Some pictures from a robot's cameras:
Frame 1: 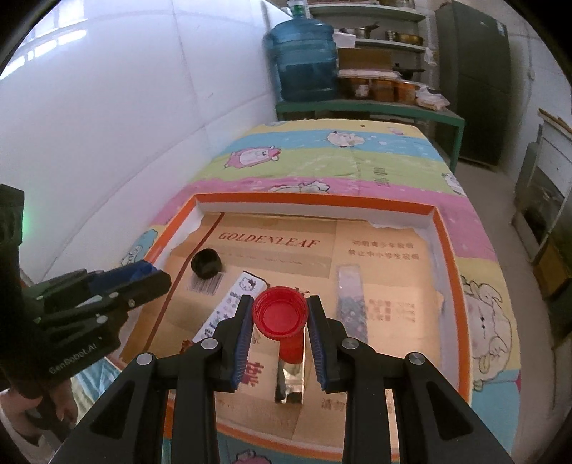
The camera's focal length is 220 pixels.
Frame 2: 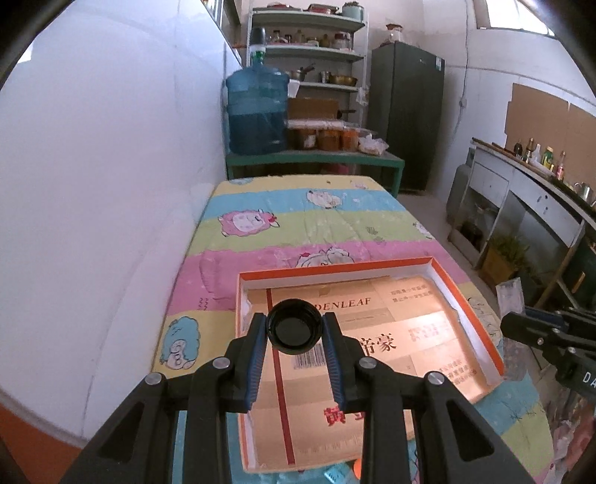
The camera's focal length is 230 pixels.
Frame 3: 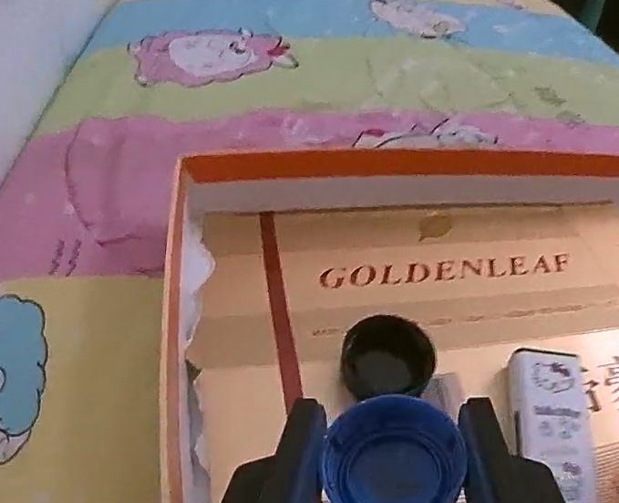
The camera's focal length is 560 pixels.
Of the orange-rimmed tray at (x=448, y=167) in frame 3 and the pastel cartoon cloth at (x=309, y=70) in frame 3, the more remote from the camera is the pastel cartoon cloth.
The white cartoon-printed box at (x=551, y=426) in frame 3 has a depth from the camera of 15.7cm.
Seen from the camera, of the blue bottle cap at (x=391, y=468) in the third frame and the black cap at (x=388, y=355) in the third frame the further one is the black cap.
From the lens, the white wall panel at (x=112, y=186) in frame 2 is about 16.9cm away.
